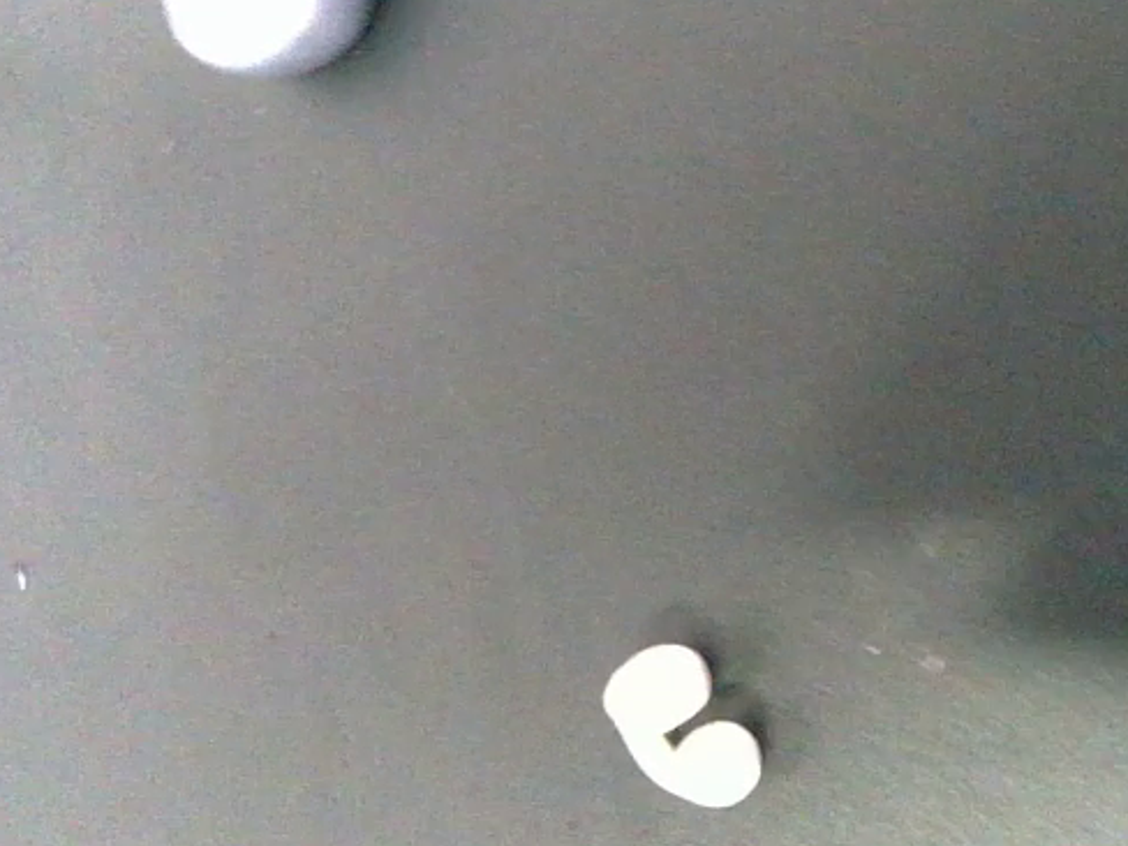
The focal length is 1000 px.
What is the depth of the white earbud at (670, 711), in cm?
15.9
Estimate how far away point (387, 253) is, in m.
0.23
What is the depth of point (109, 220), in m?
0.32
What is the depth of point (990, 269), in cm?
14.1
